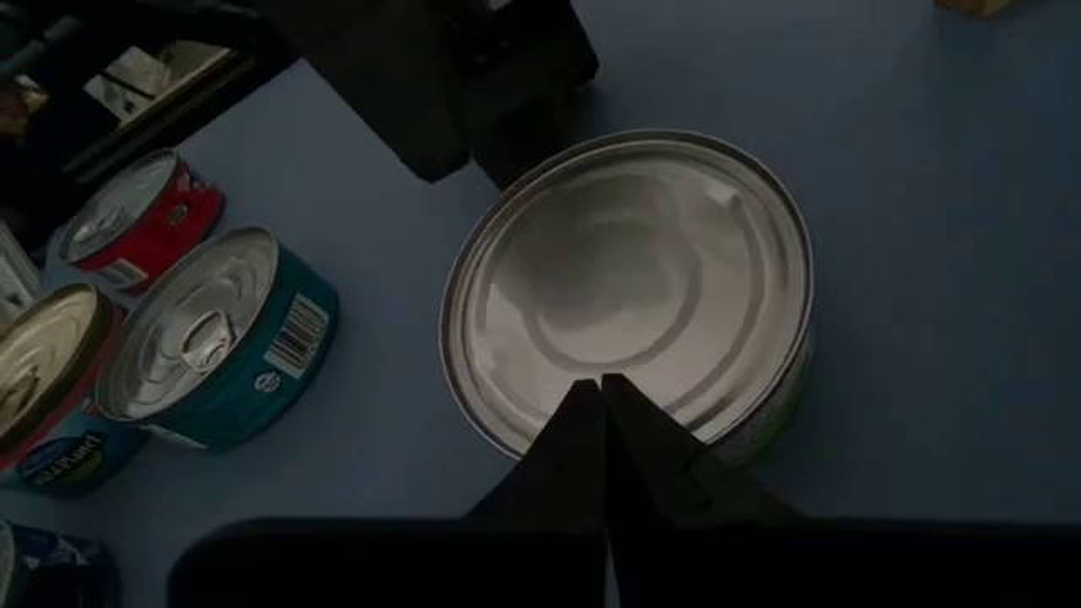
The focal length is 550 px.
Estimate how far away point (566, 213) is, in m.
0.133
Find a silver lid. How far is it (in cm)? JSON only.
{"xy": [632, 272], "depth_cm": 12.3}
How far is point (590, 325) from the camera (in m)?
0.122
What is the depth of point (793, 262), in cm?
11.0
